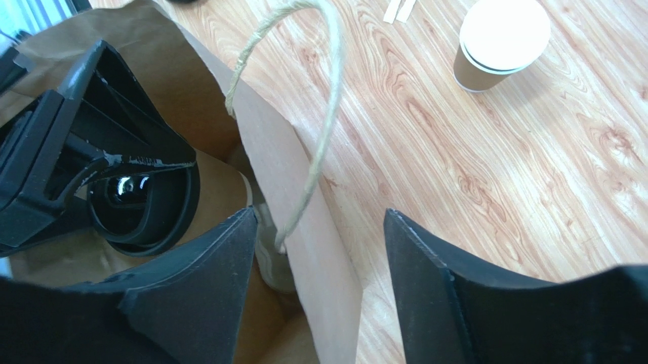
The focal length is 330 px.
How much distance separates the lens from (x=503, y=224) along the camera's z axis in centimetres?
43.0

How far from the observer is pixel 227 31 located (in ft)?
1.707

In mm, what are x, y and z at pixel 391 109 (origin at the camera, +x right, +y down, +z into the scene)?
(103, -102, 469)

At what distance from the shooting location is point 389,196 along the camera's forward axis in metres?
0.456

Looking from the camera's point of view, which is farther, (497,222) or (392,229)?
(497,222)

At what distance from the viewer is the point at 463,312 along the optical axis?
2.65 inches

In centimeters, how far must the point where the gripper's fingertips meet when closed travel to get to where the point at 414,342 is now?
6.5

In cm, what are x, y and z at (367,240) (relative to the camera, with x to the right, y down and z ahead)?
(6.7, 8.4, 45.4)

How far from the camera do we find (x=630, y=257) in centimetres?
40.4

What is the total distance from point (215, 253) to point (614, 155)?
527mm

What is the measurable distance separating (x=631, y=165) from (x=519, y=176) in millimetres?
135

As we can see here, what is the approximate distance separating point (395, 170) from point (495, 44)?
7.51 inches

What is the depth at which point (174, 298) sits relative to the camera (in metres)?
0.071

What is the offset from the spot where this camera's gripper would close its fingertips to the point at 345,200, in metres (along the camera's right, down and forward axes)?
(0.037, 0.011, 0.315)

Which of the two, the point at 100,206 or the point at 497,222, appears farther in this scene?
the point at 497,222

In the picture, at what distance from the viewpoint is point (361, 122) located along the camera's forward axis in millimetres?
473

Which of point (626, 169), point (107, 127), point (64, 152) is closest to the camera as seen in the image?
point (64, 152)

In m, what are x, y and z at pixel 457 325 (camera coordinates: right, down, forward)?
(0.030, 0.031, 0.070)

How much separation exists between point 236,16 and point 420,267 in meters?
0.540

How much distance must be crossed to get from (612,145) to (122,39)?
0.551 meters

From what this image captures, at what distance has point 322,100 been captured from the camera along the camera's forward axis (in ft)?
1.591

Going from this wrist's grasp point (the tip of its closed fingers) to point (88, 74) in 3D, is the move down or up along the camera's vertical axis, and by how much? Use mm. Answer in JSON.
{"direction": "up", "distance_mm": 60}

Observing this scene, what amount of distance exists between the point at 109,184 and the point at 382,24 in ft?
1.405

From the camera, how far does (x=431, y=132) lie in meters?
0.457

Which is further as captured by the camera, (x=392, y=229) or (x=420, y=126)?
(x=420, y=126)

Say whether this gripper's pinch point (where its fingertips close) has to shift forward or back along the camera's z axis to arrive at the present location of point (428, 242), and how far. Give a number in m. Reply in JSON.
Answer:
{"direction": "back", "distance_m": 0.048}

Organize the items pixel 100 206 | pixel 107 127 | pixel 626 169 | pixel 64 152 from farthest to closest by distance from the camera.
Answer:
pixel 626 169 → pixel 100 206 → pixel 107 127 → pixel 64 152
